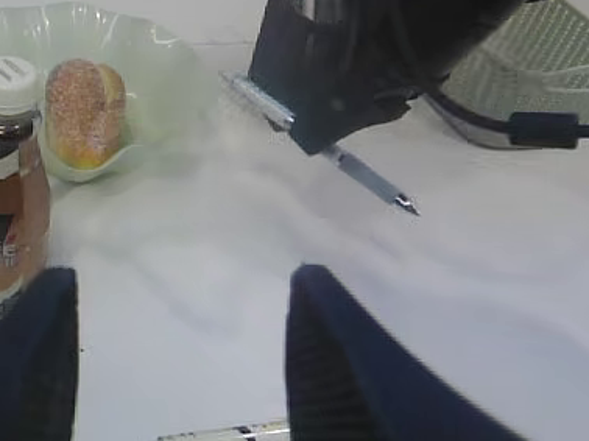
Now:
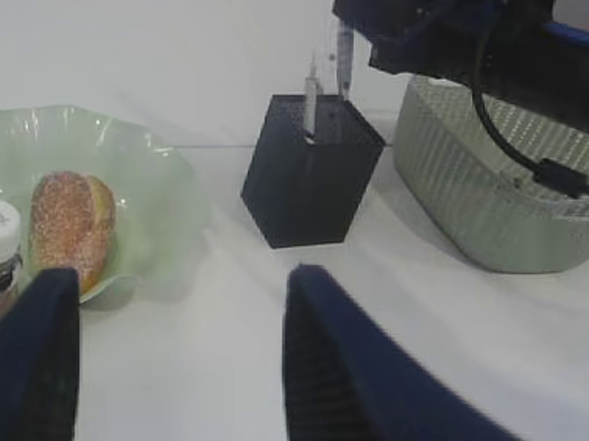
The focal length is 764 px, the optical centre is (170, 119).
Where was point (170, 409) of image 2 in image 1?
[184, 264]
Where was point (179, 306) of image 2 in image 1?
[190, 180]
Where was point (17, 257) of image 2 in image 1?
[37, 112]
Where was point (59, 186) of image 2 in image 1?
[72, 71]
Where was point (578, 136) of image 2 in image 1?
[572, 21]
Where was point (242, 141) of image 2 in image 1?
[246, 37]
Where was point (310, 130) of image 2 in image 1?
[310, 14]
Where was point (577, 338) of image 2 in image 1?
[569, 202]
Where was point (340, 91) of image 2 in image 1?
out of view
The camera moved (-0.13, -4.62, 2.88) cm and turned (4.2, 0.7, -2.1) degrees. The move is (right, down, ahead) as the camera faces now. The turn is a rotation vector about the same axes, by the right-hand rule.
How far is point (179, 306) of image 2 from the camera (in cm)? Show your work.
Match in image 1: (190, 180)
Lens distortion: small
Corrected for the turn = (190, 180) rotated by (-4.2, -0.7, 2.1) degrees = (177, 237)
Shift in y = 237 - 306 = -69 px
Pixels from centre = 237 - 119 = 118 px
Depth = (focal length * move down - pixels from centre * move ahead) / shift = (764 * (-4.62) - 118 * 2.88) / (-69) = (-3529.68 - 339.84) / (-69) = -3869.52 / (-69) = 56.1 cm
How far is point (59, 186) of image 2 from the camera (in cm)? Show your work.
Match in image 1: (72, 71)
Lens distortion: small
Corrected for the turn = (72, 71) rotated by (-4.2, -0.7, 2.1) degrees = (64, 123)
Shift in y = 123 - 186 = -63 px
Pixels from centre = 123 - 119 = 4 px
Depth = (focal length * move down - pixels from centre * move ahead) / shift = (764 * (-4.62) - 4 * 2.88) / (-63) = (-3529.68 - 11.52) / (-63) = -3541.2 / (-63) = 56.2 cm
